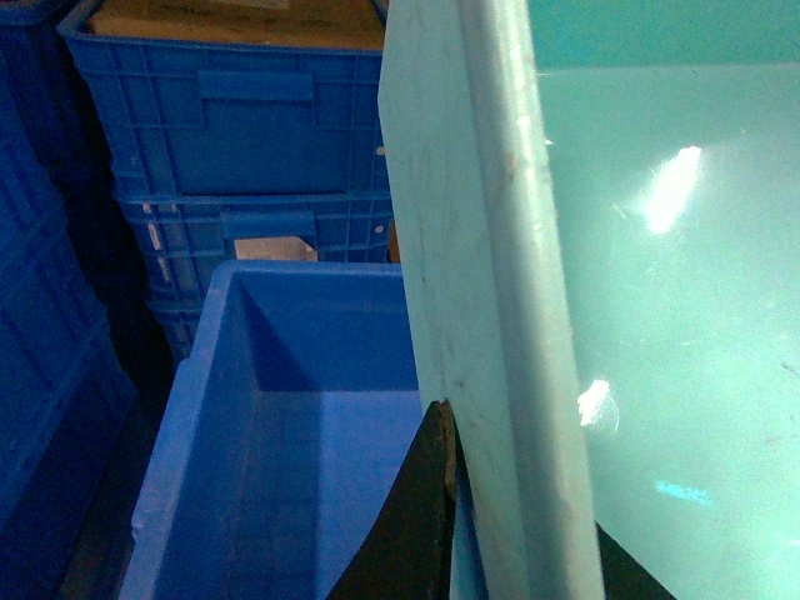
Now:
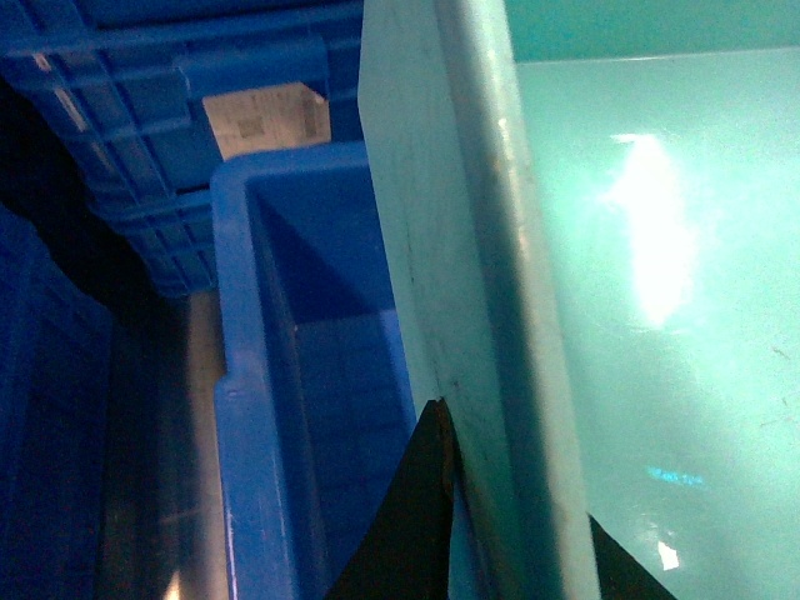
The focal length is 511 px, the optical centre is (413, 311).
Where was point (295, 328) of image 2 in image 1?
[259, 392]
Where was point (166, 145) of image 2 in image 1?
[206, 265]
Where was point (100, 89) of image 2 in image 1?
[174, 226]
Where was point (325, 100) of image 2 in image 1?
[314, 250]
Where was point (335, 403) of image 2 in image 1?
[271, 449]
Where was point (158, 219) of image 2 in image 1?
[188, 316]
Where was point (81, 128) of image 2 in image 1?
[156, 247]
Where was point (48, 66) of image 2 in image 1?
[149, 211]
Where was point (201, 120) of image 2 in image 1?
[231, 252]
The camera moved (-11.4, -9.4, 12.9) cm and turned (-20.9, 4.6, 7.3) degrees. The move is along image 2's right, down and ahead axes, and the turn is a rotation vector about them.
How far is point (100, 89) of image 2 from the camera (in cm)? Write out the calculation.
In image 1: (174, 226)
Lens distortion: small
Without the rotation = (174, 226) rotated by (20.9, -4.6, -7.3) degrees = (61, 45)
Disparity in y = 45 - 89 = -44 px
Pixels from centre = 45 - 311 = -266 px
Depth = (focal length × move down - pixels from centre × move ahead) / disparity = (511 × (-9.4) - (-266) × 12.9) / (-44) = (-4803.4 - (-3431.4)) / (-44) = -1372 / (-44) = 31.2 cm
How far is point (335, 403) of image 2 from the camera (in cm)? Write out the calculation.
In image 1: (271, 449)
Lens distortion: small
Without the rotation = (271, 449) rotated by (20.9, -4.6, -7.3) degrees = (238, 280)
Disparity in y = 280 - 403 = -123 px
Pixels from centre = 280 - 311 = -31 px
Depth = (focal length × move down - pixels from centre × move ahead) / disparity = (511 × (-9.4) - (-31) × 12.9) / (-123) = (-4803.4 - (-399.9)) / (-123) = -4403.5 / (-123) = 35.8 cm
